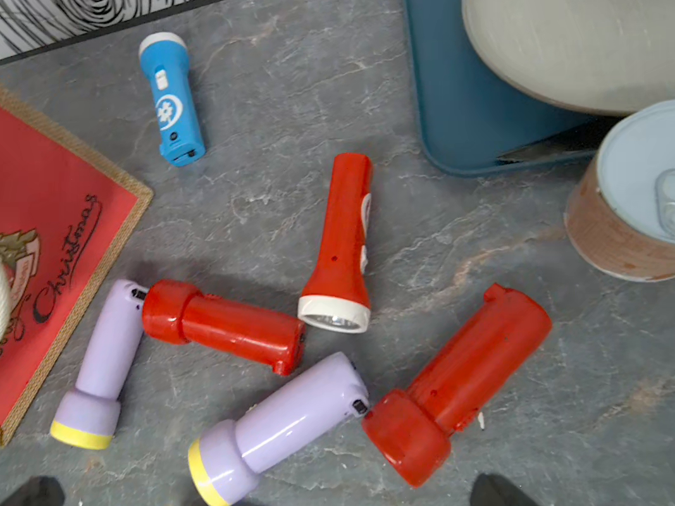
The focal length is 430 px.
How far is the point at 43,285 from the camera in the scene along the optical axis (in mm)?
318

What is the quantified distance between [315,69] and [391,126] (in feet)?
0.307

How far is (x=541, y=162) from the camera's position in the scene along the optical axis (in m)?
0.308

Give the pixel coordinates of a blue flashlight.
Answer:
(169, 98)

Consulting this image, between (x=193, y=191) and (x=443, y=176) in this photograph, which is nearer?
(x=443, y=176)

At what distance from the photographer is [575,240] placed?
29.7 cm

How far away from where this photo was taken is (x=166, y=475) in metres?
0.303

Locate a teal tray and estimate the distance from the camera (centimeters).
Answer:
[449, 94], 34.6 centimeters

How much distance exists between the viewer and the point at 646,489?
0.256 m

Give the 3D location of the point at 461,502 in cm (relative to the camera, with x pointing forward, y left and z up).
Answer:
(26.8, -7.2, -13.9)

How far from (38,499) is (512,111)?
0.345 metres

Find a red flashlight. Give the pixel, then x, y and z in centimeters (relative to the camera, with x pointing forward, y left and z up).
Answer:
[456, 384], at (25.6, -6.5, -7.0)

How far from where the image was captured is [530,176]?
1.051 ft

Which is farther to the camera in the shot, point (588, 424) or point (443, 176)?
point (443, 176)

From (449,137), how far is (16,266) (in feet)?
1.099

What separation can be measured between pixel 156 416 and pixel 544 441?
26.8 cm

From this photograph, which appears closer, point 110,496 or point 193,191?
point 110,496

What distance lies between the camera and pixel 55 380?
13.53 inches

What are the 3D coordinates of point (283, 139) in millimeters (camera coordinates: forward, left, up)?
(373, 50, 93)

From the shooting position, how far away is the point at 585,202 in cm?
27.0
